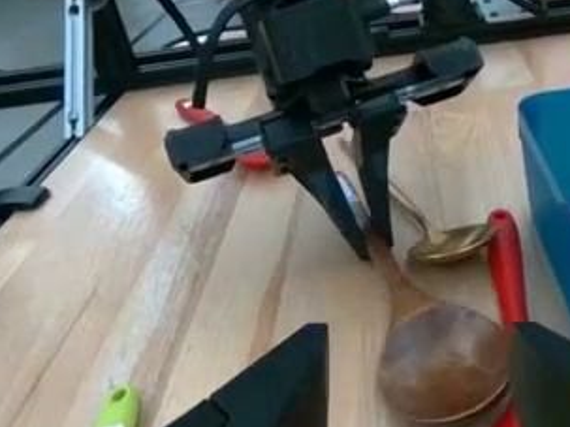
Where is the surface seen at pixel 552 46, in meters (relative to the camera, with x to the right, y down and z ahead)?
(0.260, -0.163, 0.575)

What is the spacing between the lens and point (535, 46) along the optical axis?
0.58 metres

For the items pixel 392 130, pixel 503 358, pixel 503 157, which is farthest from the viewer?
pixel 503 157

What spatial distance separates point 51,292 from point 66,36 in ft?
1.12

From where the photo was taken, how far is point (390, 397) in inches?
9.68

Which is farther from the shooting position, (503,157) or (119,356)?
(503,157)

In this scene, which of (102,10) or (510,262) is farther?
(102,10)

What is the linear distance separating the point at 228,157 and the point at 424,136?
18.8 centimetres

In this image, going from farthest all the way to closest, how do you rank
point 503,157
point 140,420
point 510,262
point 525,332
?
point 503,157 → point 510,262 → point 140,420 → point 525,332

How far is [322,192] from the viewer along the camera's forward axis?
344 millimetres

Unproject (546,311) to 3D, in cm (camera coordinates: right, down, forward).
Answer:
(12.7, 4.7, 28.2)

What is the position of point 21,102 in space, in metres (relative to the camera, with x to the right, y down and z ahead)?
(-0.293, -0.124, 0.733)

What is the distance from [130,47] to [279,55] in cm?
43.7

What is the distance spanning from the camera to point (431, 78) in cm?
34.1

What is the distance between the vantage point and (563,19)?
58.7 cm

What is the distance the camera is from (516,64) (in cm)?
55.2

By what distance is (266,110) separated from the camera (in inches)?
22.61

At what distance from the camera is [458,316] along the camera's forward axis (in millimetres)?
251

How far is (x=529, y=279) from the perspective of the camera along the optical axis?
0.996 feet

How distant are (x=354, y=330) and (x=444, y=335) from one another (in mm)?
65

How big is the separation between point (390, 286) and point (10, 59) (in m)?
3.66

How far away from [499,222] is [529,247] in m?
0.02

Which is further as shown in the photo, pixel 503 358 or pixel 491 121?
pixel 491 121
